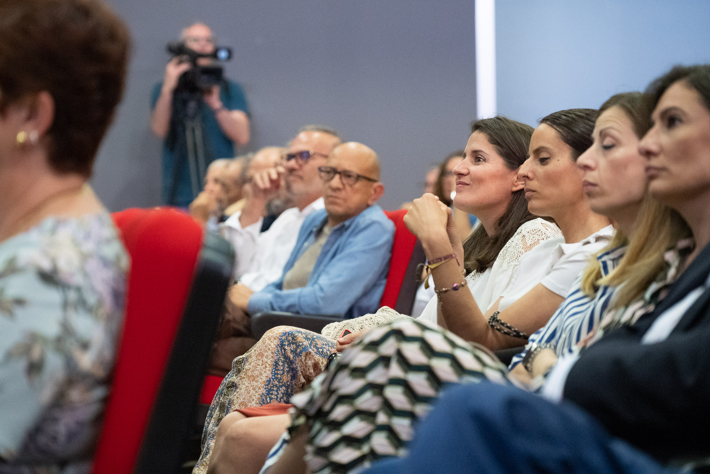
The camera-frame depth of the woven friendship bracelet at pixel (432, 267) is one hundred seventy-one centimetres.
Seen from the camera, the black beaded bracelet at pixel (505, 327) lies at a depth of one hundred sixty-four centimetres.
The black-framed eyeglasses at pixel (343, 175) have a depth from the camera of two hundred thirty-nine centimetres.
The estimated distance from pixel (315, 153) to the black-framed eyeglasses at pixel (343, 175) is forty-two centimetres.
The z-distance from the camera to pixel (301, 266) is two hundred forty-three centimetres.
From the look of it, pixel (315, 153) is two hundred eighty centimetres from the camera.
